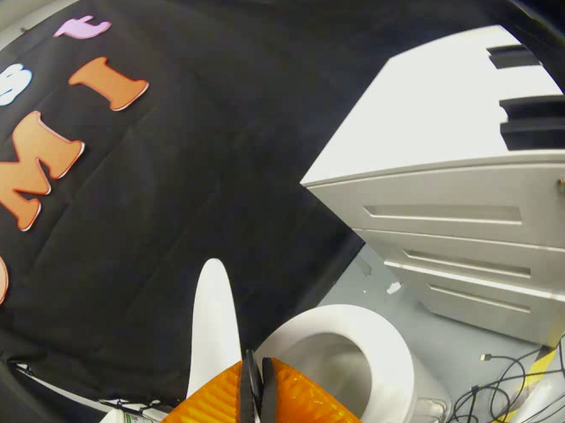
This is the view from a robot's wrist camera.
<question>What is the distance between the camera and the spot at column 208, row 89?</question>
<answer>95.5 cm</answer>
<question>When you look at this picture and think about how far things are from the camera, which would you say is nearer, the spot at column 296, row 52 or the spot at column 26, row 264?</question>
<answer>the spot at column 26, row 264</answer>
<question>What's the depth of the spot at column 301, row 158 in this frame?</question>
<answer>113.5 cm</answer>
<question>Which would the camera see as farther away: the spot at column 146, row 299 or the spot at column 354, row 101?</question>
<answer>the spot at column 354, row 101</answer>
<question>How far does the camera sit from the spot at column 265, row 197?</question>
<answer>108.7 cm</answer>
